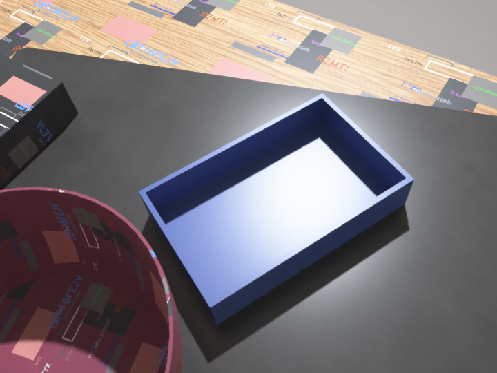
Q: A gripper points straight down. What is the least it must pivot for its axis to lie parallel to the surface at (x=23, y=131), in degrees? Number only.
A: 0
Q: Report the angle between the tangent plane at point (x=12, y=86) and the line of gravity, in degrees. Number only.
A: 90
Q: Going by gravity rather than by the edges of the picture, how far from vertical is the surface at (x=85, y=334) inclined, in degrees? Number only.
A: 90
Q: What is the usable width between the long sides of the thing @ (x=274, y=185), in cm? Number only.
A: 12.0
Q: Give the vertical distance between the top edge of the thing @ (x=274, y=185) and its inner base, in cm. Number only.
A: 3.6
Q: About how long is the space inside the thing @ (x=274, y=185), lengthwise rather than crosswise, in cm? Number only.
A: 19.7
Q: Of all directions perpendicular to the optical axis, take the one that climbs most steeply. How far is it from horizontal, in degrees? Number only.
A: 35
